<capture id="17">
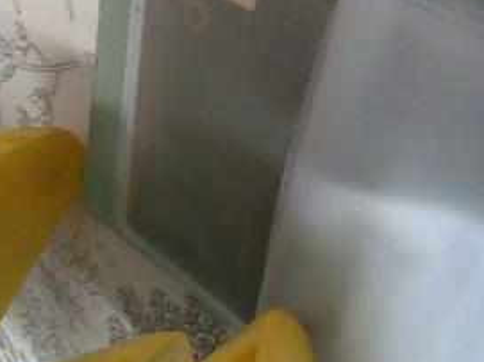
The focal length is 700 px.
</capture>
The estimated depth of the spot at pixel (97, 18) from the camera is 188mm.
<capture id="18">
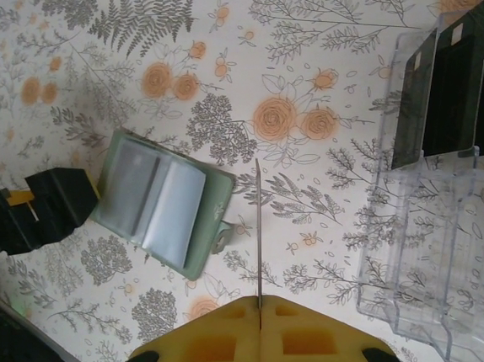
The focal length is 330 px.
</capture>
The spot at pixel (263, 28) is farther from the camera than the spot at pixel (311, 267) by 44mm.
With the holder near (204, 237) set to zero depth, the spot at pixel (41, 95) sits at 138mm.
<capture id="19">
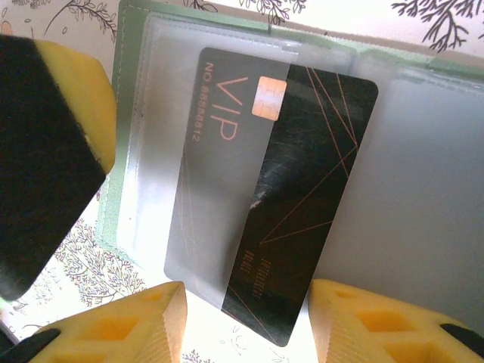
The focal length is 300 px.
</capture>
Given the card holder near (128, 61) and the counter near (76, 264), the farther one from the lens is the counter.
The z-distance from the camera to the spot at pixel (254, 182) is 99mm.
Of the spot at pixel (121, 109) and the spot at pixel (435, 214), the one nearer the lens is the spot at pixel (435, 214).
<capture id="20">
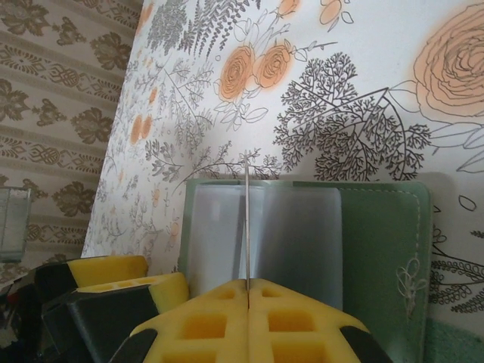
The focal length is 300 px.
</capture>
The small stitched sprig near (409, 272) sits 95mm from the camera.
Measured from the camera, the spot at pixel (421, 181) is 100mm away.
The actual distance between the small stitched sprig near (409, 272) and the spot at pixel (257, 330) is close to 60mm.
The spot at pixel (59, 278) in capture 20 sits 230mm from the camera.
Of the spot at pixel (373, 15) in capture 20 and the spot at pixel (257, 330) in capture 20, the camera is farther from the spot at pixel (373, 15) in capture 20.
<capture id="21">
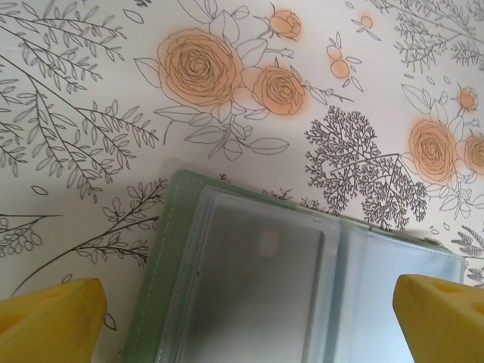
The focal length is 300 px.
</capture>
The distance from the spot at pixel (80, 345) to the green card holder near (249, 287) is 60mm.
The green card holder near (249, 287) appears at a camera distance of 118mm.
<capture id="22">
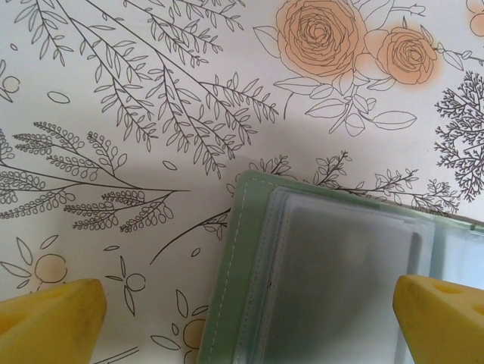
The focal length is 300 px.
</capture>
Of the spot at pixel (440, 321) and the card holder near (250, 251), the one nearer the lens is the spot at pixel (440, 321).
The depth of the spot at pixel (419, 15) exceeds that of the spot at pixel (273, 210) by 25mm.
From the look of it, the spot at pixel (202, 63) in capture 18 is 336mm from the camera.
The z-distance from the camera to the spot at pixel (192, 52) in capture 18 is 344mm.
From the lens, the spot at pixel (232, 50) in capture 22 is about 119mm away.
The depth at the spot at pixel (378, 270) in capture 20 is 103mm.
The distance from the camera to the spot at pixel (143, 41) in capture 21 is 130mm.
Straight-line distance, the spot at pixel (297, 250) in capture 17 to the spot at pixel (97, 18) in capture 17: 90mm.
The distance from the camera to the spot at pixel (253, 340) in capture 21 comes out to 115mm.
